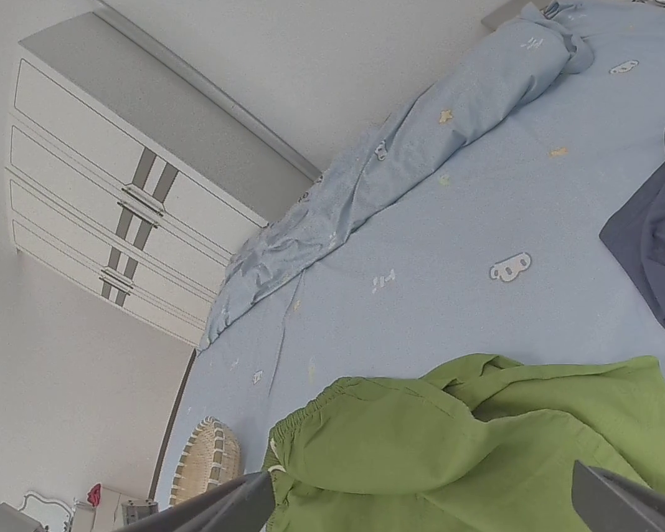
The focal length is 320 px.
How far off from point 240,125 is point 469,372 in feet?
5.876

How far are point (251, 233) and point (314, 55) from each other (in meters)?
0.887

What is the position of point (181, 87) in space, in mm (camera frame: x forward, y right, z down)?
(1549, -793, -904)

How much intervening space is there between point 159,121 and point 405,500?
1.644m

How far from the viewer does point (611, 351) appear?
190 millimetres

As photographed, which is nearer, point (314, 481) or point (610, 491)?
point (610, 491)

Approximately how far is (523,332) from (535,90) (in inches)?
18.26

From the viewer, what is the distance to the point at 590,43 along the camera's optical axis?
446mm

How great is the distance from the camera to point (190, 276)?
1894 millimetres

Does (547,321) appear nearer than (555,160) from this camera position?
Yes

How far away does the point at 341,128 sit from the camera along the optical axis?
65.71 inches

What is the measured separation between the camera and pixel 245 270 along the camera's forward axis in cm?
110.9

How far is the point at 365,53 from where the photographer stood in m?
1.377

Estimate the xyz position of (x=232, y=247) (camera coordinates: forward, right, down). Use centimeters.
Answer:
(168.7, -51.3, -10.2)

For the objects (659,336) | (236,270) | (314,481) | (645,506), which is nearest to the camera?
(645,506)

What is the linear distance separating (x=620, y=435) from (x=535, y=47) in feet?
2.138

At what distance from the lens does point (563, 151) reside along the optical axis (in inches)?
14.16

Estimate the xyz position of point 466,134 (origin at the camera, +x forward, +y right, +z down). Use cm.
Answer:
(55.8, 23.9, -25.4)

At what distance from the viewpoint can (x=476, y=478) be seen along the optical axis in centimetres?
19.8

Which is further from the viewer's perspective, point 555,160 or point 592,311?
point 555,160

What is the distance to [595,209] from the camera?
0.273 metres

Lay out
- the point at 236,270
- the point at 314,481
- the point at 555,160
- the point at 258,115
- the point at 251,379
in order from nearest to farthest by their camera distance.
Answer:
the point at 314,481, the point at 555,160, the point at 251,379, the point at 236,270, the point at 258,115

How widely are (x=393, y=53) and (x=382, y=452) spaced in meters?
1.591
